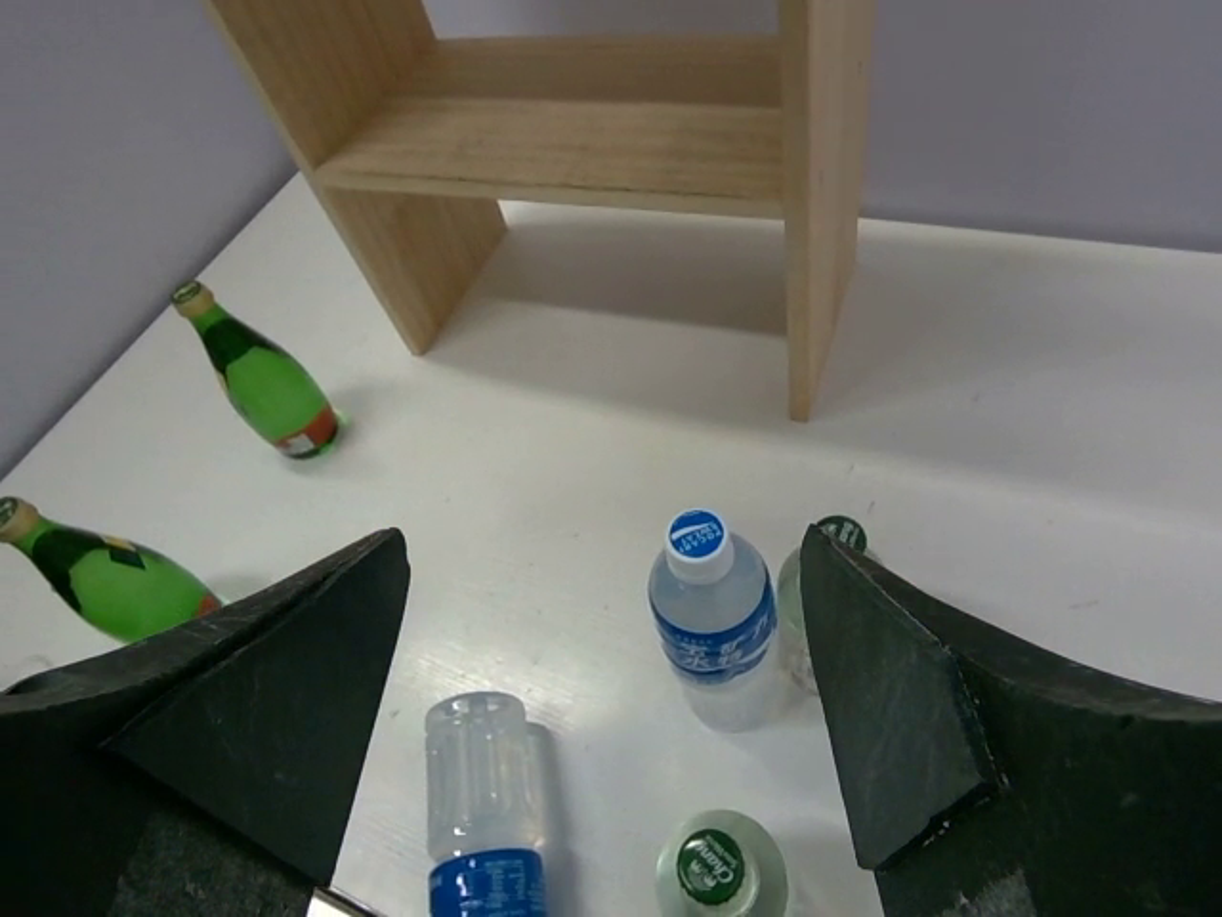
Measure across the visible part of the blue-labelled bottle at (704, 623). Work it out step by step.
Actual size ≈ 5.7 cm
Edge pixels: (662, 634), (773, 606)
Size in the image = √((773 - 662)² + (634 - 606)²) = 114 px
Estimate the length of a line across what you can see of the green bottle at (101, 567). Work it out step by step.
Actual size ≈ 5.7 cm
Edge pixels: (78, 614), (116, 539)
Size in the image = √((116 - 78)² + (614 - 539)²) = 84 px
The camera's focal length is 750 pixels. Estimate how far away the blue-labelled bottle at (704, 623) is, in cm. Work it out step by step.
Distance = focal length · actual size / size in the image = 750 · 5.7 / 114 = 37.5 cm
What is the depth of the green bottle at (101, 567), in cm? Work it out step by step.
Distance = focal length · actual size / size in the image = 750 · 5.7 / 84 = 50.9 cm
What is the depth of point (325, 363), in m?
0.774
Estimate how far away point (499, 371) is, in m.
0.717
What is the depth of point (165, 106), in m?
0.854
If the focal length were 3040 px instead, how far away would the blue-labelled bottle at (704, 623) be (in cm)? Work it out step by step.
Distance = focal length · actual size / size in the image = 3040 · 5.7 / 114 = 152.0 cm
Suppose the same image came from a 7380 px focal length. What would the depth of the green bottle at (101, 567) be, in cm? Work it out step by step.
Distance = focal length · actual size / size in the image = 7380 · 5.7 / 84 = 500.8 cm
